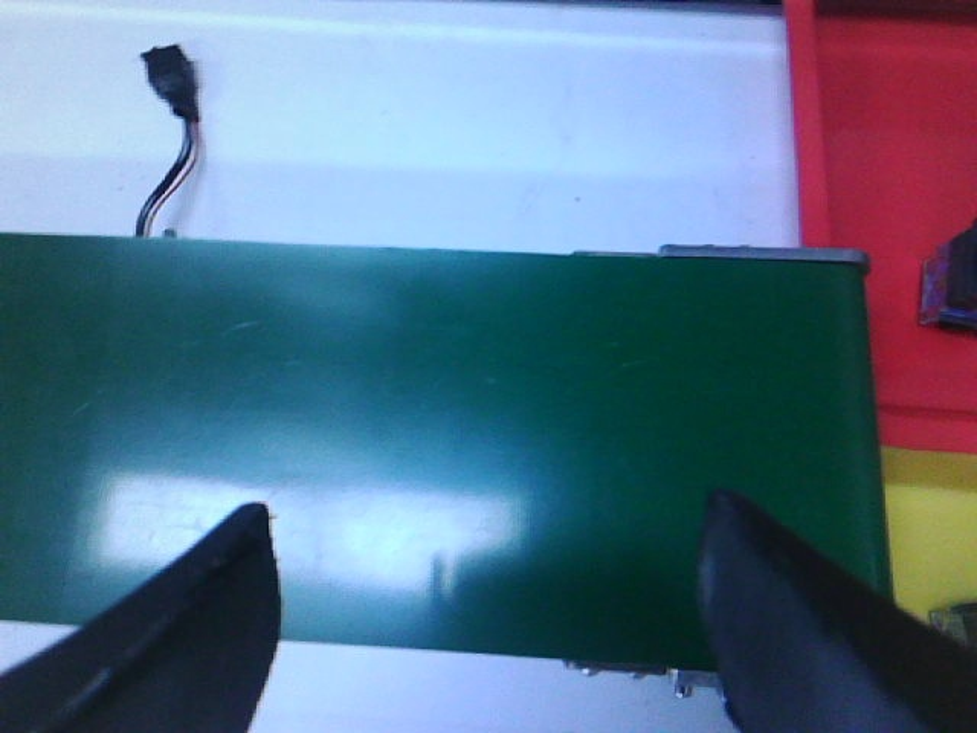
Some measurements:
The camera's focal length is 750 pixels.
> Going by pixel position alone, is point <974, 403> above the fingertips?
Yes.
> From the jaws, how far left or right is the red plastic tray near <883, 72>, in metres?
Right 0.196 metres.
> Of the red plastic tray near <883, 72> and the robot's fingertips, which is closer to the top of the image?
The red plastic tray near <883, 72>.
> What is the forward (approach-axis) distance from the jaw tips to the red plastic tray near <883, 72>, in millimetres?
310 millimetres.
